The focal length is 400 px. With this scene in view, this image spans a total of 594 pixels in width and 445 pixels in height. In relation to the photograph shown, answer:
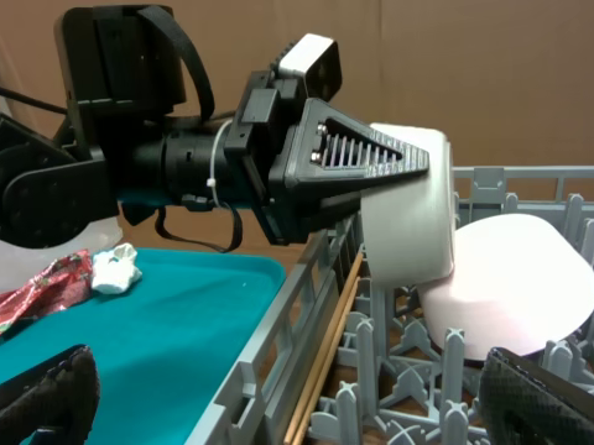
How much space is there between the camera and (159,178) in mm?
242

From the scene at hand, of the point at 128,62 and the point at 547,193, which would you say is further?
the point at 547,193

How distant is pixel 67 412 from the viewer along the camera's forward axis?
0.269 feet

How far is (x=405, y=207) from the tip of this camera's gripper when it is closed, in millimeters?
143

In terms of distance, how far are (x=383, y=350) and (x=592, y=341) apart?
157 millimetres

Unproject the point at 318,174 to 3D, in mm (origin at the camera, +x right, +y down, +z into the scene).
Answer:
(11, -25, 208)

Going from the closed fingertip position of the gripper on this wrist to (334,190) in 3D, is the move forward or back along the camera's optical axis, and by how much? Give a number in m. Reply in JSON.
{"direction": "forward", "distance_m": 0.119}

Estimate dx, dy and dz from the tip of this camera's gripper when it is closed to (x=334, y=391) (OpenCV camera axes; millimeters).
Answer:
(32, 97, 217)

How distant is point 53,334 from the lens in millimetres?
421

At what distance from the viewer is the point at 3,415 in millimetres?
64

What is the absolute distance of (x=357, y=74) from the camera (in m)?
0.559

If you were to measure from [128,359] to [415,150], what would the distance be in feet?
1.053

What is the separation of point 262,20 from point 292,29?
0.047 meters

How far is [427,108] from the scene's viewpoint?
0.546 m

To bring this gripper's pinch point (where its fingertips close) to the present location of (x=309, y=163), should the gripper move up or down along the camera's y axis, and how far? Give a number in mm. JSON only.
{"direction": "up", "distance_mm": 65}

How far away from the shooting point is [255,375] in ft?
0.715

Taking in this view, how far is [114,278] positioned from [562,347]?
0.433m

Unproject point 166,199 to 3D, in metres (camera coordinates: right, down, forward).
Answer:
(-0.083, -0.015, 0.253)

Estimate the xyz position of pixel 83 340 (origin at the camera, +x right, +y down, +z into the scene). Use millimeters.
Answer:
(-220, 122, 407)

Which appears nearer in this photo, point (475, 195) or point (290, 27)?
point (475, 195)

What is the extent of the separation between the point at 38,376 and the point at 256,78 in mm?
190

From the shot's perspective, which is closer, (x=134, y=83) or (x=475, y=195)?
(x=134, y=83)

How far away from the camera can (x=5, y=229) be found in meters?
0.205

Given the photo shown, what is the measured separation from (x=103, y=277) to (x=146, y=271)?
0.064 meters

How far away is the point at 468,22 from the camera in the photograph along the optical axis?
48.5cm

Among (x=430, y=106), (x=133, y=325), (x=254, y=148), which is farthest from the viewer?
(x=430, y=106)

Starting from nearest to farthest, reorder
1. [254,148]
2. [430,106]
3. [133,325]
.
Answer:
[254,148]
[133,325]
[430,106]
